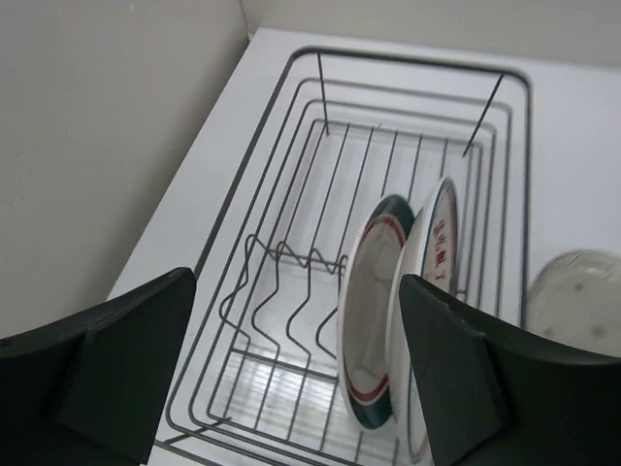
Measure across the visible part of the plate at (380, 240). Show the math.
True size ≈ 15.0 cm
Edges: (357, 422), (383, 199)
Size in pixels = √((383 − 357)² + (422 − 199)²) = 225 px
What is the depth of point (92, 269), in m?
0.418
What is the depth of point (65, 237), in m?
0.376
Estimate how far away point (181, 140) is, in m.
0.522
